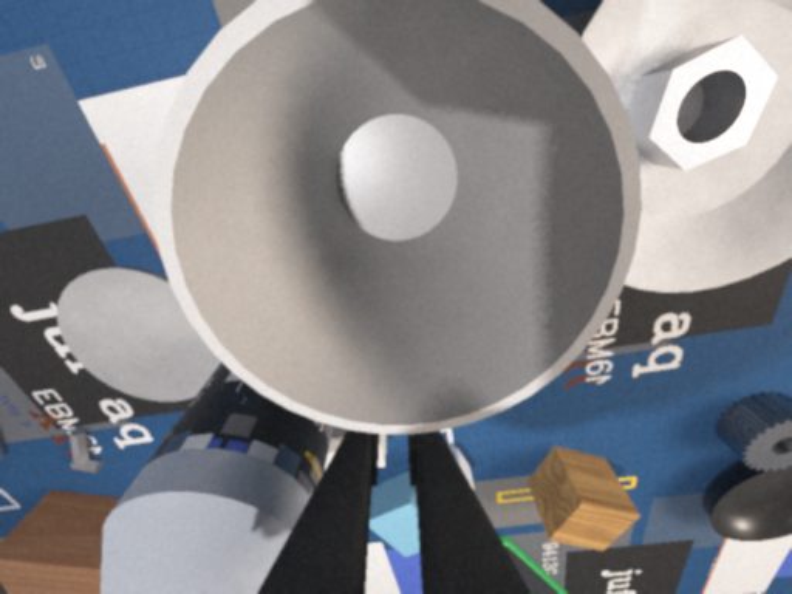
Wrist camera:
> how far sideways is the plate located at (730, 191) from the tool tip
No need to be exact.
16 centimeters to the right
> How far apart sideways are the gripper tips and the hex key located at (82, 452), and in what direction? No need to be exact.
22 centimeters to the left
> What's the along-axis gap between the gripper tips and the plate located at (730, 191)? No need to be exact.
approx. 7 centimeters
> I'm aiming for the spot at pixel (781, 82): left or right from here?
right
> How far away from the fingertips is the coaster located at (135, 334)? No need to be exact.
approx. 17 centimeters
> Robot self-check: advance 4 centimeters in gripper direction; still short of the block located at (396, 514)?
yes
